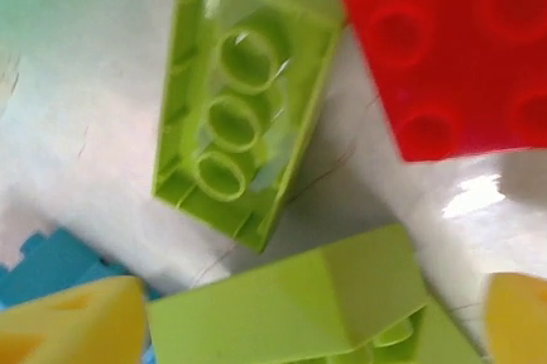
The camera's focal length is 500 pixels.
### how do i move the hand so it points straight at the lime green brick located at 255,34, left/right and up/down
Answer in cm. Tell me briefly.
Correction is 1.1 centimeters left and 4.4 centimeters up.

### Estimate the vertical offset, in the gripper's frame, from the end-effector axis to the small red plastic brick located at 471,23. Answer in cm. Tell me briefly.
Should be 5.3 centimeters up.

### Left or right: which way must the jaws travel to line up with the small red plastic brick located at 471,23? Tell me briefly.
The small red plastic brick located at 471,23? right.

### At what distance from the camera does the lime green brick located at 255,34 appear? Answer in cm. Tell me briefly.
Estimated at 9.4 centimeters.

